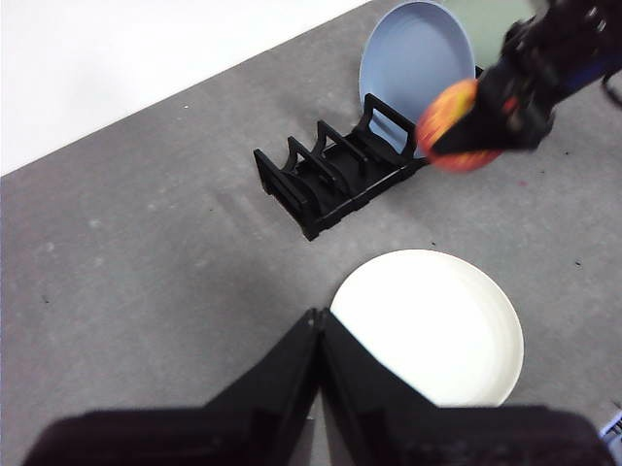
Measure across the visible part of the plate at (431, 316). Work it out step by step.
Physical size ≈ 20.4 cm
Edge pixels: (362, 265), (515, 381)
Size in the image = √((515 − 362)² + (381 − 265)²) = 192 px
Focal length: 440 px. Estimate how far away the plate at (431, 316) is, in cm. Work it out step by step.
Depth = focal length × physical size ÷ size in the image = 440 × 20.4 ÷ 192 = 46.8 cm
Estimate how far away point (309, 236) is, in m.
0.58
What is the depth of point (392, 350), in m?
0.48
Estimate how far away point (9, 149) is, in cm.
70.2
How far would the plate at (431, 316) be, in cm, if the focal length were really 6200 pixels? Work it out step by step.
Depth = focal length × physical size ÷ size in the image = 6200 × 20.4 ÷ 192 = 658.7 cm
